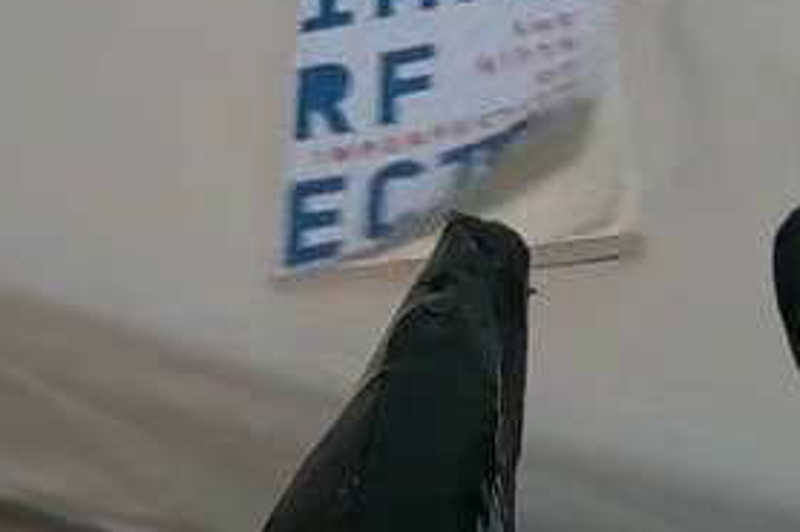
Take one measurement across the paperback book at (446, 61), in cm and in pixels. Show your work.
Real size: about 14.1 cm
Edges: (294, 67), (616, 56)
Size in pixels = sqrt((616 - 294)^2 + (67 - 56)^2) = 322 px
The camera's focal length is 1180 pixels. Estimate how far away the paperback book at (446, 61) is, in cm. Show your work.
Depth = focal length * real size / size in pixels = 1180 * 14.1 / 322 = 51.7 cm
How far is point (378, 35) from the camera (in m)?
0.511
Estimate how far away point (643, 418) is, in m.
0.423
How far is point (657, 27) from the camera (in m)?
0.526
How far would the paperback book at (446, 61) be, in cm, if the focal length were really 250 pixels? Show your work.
Depth = focal length * real size / size in pixels = 250 * 14.1 / 322 = 10.9 cm
